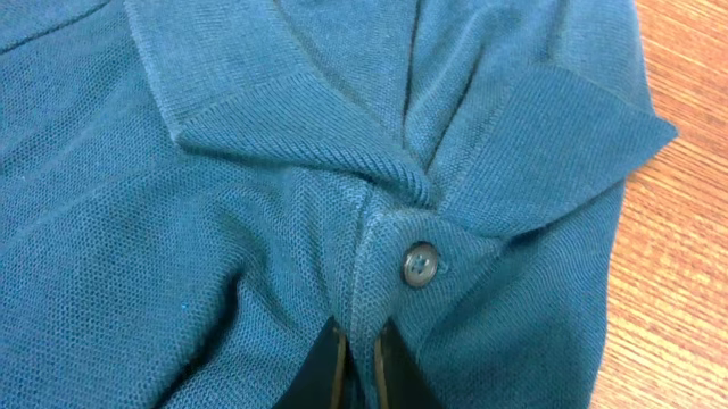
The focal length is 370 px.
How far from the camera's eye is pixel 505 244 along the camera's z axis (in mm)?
113

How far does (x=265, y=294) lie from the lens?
0.348ft

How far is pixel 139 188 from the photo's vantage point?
11.1 cm

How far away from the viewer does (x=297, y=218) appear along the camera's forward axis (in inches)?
4.21

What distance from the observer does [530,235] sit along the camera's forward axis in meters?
0.113

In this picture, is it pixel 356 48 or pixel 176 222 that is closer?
pixel 176 222

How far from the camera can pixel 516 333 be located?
0.103 m

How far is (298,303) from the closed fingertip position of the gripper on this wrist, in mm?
20

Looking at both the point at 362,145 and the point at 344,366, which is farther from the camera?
the point at 362,145

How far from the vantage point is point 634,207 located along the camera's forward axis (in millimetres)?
131

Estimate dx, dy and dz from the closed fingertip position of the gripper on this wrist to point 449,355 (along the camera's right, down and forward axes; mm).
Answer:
(24, 8, 6)

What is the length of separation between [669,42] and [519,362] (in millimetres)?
147

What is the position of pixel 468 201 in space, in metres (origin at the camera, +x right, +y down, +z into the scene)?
(0.030, -0.001, 0.108)

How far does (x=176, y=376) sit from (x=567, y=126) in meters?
0.136

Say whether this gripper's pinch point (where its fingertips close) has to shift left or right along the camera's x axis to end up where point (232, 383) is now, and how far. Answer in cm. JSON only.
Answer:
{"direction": "left", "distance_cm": 3.4}

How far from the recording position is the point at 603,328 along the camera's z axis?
11.1 cm

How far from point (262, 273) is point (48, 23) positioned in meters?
0.118

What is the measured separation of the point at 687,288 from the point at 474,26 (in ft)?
0.385

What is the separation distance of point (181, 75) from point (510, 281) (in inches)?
4.76

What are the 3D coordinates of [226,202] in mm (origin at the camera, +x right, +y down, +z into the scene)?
(-42, -1, 112)

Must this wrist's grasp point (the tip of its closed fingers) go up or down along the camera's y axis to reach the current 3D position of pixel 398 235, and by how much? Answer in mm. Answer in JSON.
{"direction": "up", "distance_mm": 25}

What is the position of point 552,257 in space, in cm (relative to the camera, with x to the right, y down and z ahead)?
(5.6, 1.6, 11.0)

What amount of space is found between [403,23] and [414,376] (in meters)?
0.123

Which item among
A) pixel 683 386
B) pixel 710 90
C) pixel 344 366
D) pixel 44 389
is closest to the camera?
pixel 344 366

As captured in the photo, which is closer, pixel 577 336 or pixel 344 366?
pixel 344 366

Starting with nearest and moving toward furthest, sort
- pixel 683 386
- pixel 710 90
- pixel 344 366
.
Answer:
pixel 344 366 < pixel 683 386 < pixel 710 90

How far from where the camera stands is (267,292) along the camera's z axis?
0.107m
